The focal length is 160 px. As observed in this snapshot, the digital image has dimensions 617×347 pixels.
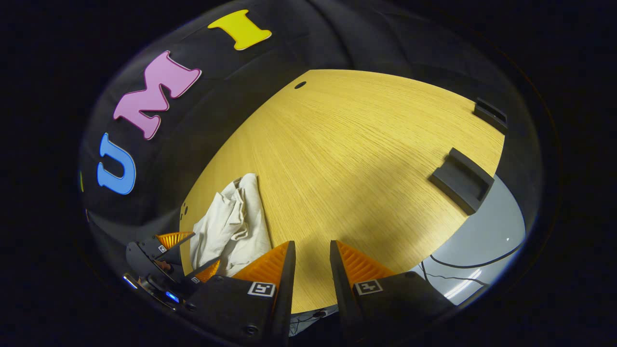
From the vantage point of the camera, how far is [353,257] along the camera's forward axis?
10.6 cm

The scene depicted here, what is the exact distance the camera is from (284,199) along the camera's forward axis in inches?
10.81

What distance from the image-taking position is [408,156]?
0.593ft

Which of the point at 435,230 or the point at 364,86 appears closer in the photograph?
the point at 435,230

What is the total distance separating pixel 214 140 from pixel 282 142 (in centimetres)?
47.3

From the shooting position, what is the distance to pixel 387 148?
20.7 centimetres

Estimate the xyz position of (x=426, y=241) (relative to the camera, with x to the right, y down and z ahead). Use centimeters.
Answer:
(13.0, 8.0, 12.0)

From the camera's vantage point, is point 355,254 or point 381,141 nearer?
point 355,254

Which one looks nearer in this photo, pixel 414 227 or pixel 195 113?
pixel 414 227

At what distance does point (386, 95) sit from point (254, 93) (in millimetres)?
575

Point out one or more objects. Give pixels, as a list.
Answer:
- pale grey floor (487,250)

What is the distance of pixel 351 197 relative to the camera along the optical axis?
205 mm

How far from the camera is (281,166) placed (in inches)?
12.82

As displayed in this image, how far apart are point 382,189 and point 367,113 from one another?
7.10 inches

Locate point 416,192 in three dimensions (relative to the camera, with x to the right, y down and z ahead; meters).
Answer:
(0.131, 0.021, 0.154)

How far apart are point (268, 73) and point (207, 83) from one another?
27.9 centimetres

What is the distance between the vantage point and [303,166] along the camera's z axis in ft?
0.94

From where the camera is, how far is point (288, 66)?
54.5 centimetres
